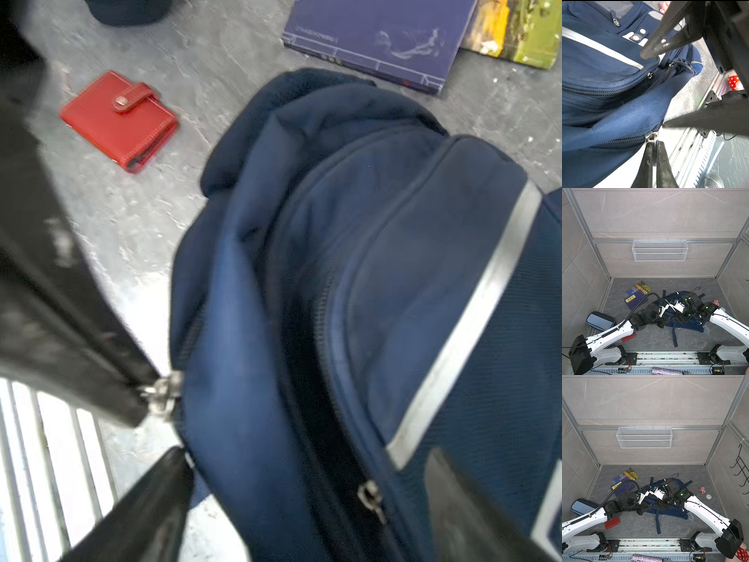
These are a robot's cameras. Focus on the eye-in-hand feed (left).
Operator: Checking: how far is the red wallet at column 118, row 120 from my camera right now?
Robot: It's roughly 33.0 cm from the lens.
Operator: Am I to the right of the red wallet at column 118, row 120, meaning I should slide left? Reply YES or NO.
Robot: YES
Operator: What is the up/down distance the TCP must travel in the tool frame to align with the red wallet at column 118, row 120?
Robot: Around 8.0 cm up, I think.
